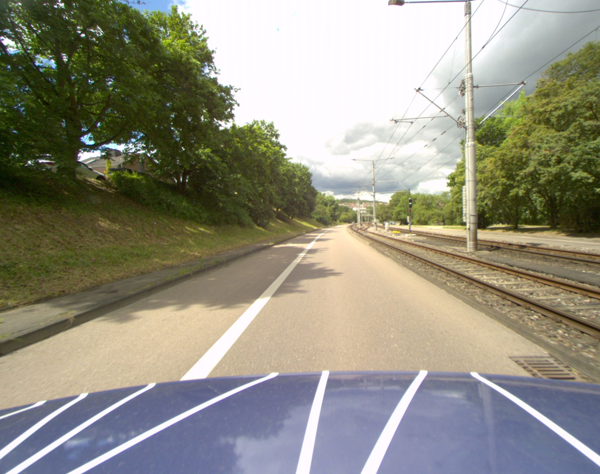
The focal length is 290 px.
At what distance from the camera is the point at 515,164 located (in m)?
22.0

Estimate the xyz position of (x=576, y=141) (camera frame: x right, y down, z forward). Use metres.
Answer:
(18.12, -6.19, 17.07)

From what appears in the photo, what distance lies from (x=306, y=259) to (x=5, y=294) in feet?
30.9

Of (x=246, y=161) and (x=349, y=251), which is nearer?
(x=349, y=251)

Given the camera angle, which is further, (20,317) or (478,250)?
(478,250)

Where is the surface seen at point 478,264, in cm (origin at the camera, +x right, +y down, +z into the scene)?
(586, 90, 898)

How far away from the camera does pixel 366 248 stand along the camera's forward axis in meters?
17.6

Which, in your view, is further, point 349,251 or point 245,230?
point 245,230

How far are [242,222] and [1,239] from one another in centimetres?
1921

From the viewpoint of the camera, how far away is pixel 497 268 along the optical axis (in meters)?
8.91

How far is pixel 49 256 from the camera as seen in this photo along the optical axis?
352 inches

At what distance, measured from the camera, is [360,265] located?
35.9 feet

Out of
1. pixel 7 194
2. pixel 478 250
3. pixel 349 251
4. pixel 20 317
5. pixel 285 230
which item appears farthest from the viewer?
pixel 285 230

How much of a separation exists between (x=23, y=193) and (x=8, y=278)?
7036 millimetres

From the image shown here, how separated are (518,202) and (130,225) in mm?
28008

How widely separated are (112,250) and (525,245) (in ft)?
61.0

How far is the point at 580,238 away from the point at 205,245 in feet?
75.6

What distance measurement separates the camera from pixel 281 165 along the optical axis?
52.6m

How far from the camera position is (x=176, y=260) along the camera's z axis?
40.0 ft

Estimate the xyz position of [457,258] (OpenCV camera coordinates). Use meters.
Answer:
(6.07, 0.81, 10.60)

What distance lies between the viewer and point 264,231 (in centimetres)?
3065

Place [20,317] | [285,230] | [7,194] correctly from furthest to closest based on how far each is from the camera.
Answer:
[285,230], [7,194], [20,317]

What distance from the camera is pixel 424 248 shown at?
569 inches
